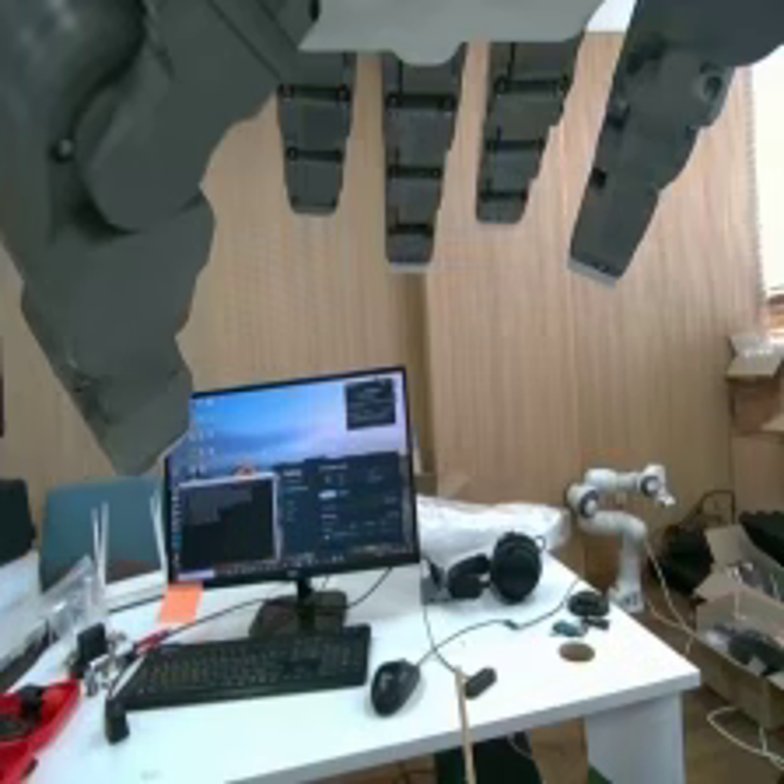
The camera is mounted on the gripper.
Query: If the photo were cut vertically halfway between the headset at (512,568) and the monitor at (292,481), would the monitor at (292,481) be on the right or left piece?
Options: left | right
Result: left
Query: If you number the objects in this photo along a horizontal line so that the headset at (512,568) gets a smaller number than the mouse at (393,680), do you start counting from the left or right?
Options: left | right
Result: right
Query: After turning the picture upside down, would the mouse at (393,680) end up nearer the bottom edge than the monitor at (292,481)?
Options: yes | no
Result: no
